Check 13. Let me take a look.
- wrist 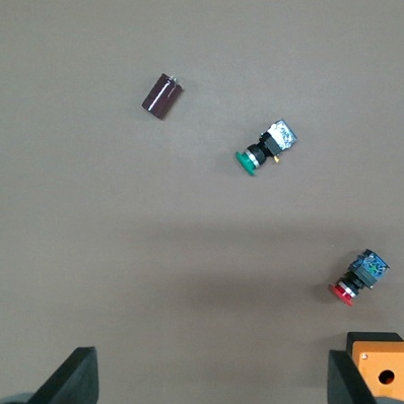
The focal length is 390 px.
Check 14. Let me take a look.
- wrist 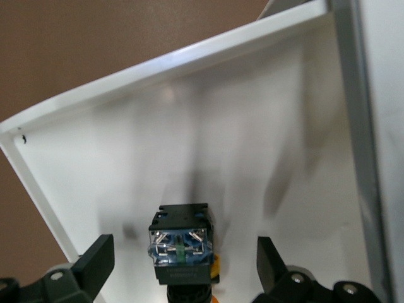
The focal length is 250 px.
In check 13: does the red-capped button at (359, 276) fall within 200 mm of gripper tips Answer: no
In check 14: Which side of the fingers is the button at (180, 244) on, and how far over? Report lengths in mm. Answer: left: 3 mm
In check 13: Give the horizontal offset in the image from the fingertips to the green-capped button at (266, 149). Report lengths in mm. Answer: right: 46 mm
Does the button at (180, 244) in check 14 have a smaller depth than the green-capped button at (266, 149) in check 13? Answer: yes
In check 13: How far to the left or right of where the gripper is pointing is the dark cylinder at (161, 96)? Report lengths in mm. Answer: left: 88 mm
